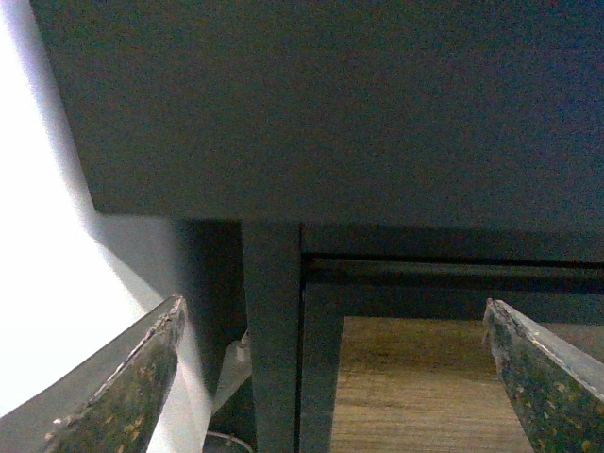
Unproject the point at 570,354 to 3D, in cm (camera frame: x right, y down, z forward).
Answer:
(5.5, 2.5, 7.6)

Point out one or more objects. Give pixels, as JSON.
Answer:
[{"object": "dark tray", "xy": [330, 114]}, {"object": "wood-grain panel", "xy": [415, 386]}, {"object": "black post", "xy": [273, 330]}]

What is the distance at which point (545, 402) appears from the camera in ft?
0.257

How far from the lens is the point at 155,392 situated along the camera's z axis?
8.4 cm

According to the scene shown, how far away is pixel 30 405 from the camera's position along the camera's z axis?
6.2 cm

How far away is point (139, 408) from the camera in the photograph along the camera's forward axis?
7.8cm

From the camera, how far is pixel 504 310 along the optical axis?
0.092 meters

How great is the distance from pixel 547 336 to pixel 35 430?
0.098m

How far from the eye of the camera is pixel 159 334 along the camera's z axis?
0.083m

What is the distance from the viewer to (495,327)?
0.313 ft

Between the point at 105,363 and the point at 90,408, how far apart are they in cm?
1.0

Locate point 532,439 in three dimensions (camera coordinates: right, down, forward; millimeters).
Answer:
(51, 46, 82)

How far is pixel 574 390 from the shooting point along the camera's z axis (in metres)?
0.071
